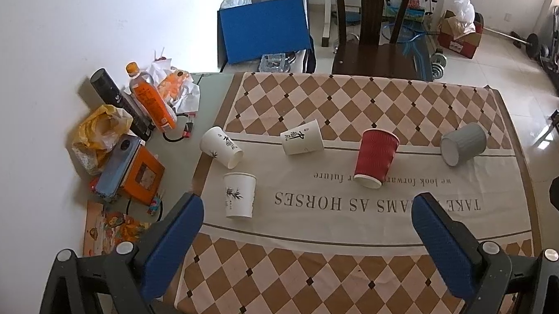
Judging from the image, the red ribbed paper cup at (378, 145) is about 0.12 m long.
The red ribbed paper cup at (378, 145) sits 0.51 m from the camera.
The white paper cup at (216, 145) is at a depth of 0.55 m.
